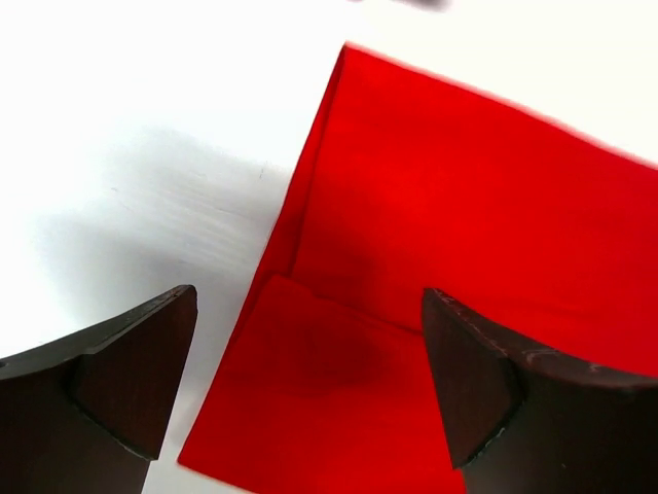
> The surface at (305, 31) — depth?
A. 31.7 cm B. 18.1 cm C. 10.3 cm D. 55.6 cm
B.
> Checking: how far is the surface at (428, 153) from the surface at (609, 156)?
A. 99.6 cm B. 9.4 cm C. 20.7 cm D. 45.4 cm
B.
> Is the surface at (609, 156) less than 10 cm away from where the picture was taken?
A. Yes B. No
B.
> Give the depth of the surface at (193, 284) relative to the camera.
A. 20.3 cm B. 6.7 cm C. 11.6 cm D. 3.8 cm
A.
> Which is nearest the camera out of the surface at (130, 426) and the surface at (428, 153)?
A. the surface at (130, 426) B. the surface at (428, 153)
A.
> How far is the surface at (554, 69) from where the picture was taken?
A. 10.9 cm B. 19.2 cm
B.
